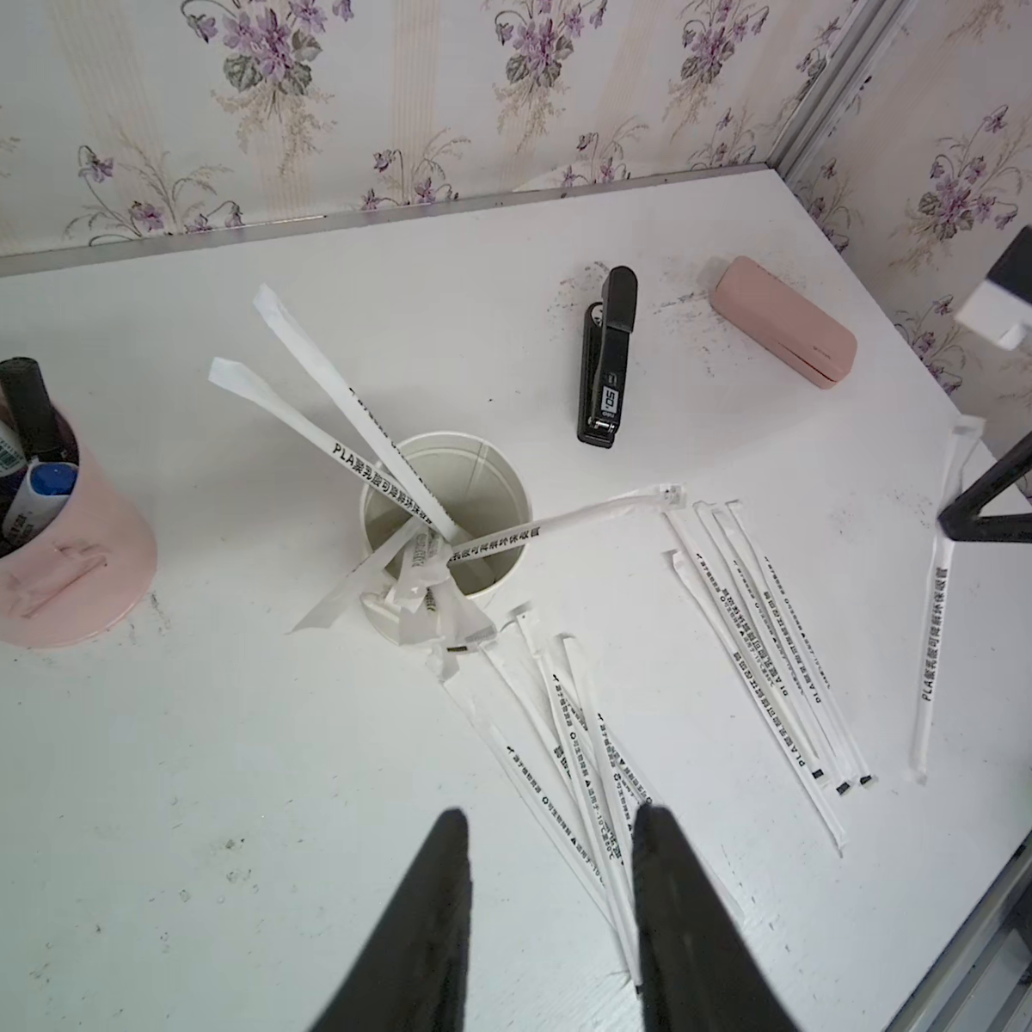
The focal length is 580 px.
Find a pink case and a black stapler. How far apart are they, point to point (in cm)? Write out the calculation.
Pink case: pixel (758, 303), depth ≈ 61.0 cm
Black stapler: pixel (608, 320), depth ≈ 49.8 cm
Gap across the image ≈ 17.3 cm
Depth gap = 61.0 - 49.8 = 11.2 cm
Straight-line distance = sqrt(gap across the image^2 + depth gap^2) = sqrt(17.3^2 + 11.2^2) = 20.6 cm
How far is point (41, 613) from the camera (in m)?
0.282
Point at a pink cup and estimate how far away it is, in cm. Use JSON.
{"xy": [70, 582], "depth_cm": 28.2}
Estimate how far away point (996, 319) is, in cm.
27.8
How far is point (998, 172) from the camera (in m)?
0.649
